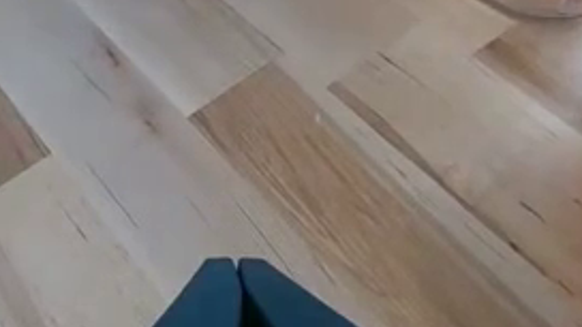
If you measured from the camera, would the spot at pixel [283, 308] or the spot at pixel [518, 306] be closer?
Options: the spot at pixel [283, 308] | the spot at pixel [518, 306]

the spot at pixel [283, 308]

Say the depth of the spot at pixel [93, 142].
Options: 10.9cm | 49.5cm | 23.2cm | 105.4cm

23.2cm

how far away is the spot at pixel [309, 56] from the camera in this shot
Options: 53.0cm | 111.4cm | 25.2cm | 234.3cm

25.2cm

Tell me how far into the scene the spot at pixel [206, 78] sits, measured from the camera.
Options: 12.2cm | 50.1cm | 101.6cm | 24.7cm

24.7cm

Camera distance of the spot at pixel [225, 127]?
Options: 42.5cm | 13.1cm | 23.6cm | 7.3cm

23.6cm

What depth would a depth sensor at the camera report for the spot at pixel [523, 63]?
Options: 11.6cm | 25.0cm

25.0cm

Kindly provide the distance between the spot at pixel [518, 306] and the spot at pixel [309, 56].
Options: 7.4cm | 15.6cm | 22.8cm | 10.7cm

10.7cm

